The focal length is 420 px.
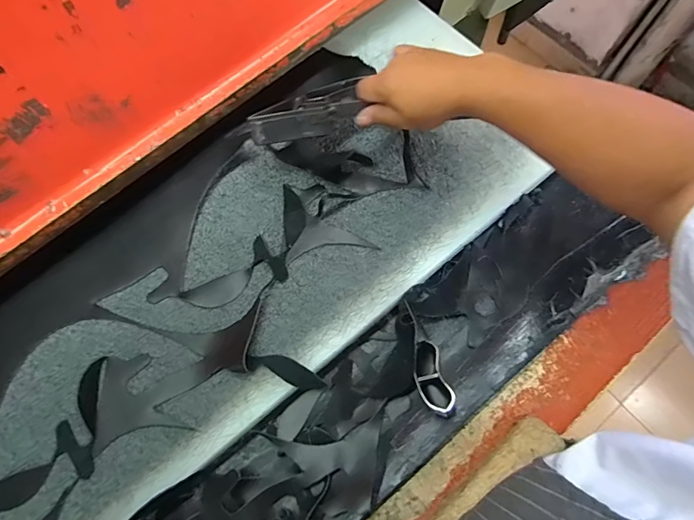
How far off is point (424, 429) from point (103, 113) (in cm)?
47.5

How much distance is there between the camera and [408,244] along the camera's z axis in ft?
1.660

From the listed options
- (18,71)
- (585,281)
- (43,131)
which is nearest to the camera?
(18,71)

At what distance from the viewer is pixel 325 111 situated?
1.484 ft

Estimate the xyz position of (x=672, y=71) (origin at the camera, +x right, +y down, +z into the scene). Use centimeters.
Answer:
(129.9, -75.4, 167.3)

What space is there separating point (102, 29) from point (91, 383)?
0.358 m

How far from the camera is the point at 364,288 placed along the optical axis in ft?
1.611

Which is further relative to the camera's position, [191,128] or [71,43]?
[191,128]

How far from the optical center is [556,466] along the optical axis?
0.855 ft

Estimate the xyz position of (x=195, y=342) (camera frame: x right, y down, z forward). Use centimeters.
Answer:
(-17.3, 9.5, 48.1)

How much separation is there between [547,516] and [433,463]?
8.66 inches

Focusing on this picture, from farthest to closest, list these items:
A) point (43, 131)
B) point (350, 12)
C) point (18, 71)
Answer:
point (350, 12) → point (43, 131) → point (18, 71)

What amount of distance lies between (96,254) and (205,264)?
0.475 feet

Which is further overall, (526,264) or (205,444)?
(526,264)

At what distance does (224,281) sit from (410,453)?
0.937 ft

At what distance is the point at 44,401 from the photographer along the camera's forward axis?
46.7 cm

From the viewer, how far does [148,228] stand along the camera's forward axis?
1.757 ft

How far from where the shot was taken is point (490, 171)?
0.533 m

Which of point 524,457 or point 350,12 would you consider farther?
point 350,12

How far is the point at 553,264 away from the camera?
50.6 centimetres

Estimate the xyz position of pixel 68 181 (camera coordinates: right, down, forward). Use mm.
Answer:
(-312, -88, 468)

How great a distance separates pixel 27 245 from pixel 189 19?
30.3cm

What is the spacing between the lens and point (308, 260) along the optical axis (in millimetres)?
505
